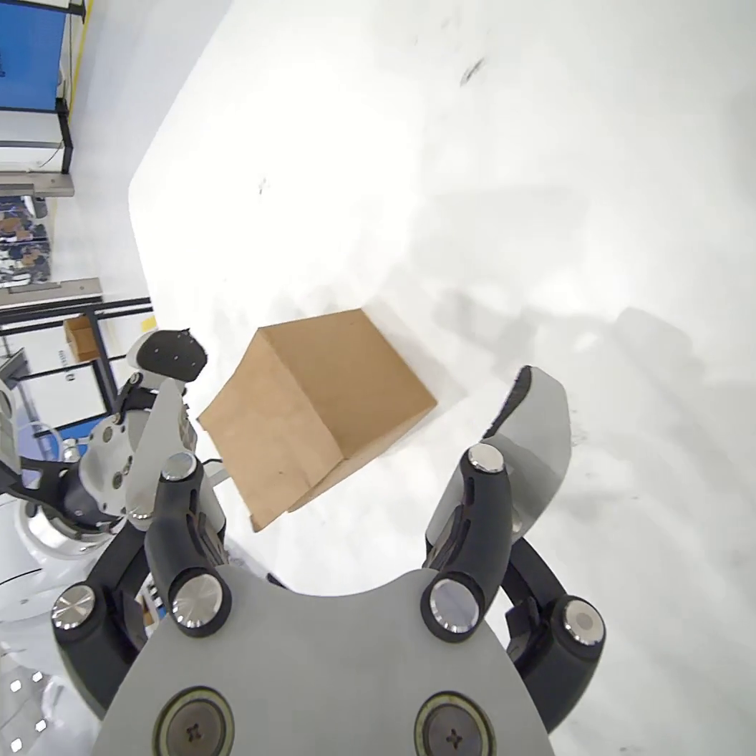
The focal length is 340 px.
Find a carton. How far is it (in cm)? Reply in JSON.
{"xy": [316, 409], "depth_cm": 15.9}
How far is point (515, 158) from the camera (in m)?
0.14
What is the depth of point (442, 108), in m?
0.16
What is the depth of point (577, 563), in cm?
16.4
